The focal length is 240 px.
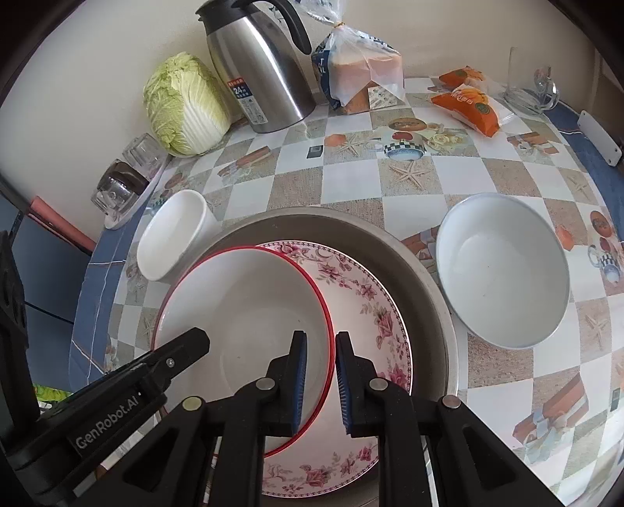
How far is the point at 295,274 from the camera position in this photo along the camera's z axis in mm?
121

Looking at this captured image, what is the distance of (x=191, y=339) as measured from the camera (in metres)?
0.126

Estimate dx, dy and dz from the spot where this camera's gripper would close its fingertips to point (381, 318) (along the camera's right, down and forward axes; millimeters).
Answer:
(39, -10, 12)

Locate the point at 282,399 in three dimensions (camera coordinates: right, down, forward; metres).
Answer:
(-0.011, 0.042, 0.072)

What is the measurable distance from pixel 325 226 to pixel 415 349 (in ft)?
0.336

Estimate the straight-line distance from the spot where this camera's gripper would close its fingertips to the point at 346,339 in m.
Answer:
0.031

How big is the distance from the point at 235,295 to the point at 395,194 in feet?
0.594

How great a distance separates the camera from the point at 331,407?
0.463ft

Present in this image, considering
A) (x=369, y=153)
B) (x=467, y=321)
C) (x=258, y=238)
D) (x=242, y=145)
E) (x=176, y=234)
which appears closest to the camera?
(x=467, y=321)

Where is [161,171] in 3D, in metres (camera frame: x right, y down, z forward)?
(-0.355, -0.237, 0.429)

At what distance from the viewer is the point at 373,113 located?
0.292 meters

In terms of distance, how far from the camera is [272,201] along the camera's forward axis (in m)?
0.274

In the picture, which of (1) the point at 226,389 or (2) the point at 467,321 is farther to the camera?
(1) the point at 226,389

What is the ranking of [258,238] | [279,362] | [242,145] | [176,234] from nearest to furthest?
[279,362], [258,238], [176,234], [242,145]

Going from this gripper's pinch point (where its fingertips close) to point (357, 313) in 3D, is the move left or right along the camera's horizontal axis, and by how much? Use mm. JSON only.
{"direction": "right", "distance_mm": 26}

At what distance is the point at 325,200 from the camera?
251 mm

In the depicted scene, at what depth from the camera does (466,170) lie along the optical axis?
21.1cm

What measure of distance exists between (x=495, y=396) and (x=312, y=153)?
0.333 metres

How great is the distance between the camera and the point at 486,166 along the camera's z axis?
0.205 m

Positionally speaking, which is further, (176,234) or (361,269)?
(176,234)

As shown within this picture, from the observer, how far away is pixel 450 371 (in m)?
0.106

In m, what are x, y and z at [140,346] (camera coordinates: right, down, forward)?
(-0.244, 0.099, 0.257)

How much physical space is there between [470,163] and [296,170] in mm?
215

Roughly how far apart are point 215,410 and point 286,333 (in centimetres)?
8.1

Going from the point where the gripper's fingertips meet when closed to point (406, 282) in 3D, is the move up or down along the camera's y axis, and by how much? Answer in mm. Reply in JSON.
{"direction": "up", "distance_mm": 32}

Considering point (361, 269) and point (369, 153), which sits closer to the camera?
point (361, 269)

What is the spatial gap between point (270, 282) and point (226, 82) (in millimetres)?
347
